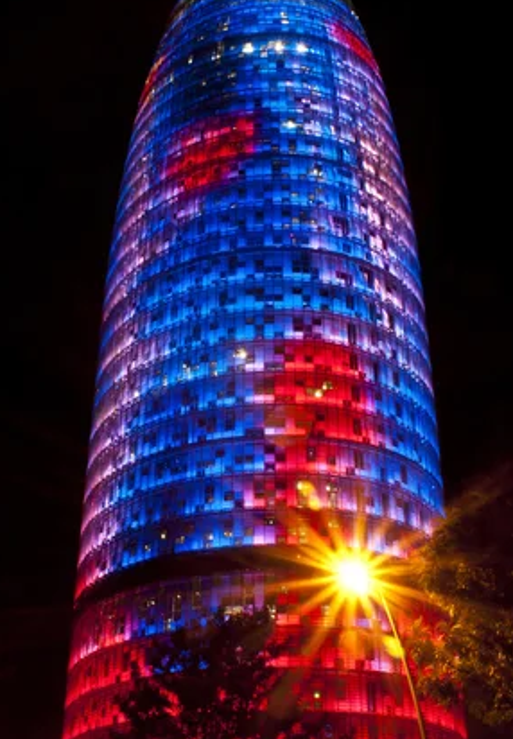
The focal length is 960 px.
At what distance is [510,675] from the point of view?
24902 millimetres

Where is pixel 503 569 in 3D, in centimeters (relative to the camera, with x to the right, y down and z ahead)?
(627, 509, 2444)

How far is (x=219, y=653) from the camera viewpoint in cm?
4322

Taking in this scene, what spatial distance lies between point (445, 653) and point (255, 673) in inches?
775

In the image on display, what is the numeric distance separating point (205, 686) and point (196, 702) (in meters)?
0.86

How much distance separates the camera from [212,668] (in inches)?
1666

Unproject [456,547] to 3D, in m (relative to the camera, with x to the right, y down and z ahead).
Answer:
(5.27, 4.70, 25.29)

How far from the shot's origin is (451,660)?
27.1m

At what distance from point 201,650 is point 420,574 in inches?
798

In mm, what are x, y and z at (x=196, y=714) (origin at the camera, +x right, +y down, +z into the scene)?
(-2537, 14550, 40270)

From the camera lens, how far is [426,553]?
2619cm

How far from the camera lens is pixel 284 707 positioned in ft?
153

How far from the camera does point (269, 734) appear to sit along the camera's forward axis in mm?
40921

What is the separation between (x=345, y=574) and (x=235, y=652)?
69.9 ft

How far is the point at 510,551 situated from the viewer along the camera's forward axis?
24315 millimetres

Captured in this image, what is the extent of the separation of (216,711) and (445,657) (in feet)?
52.9

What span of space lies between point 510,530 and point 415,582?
4.71m

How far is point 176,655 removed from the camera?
44.3 meters
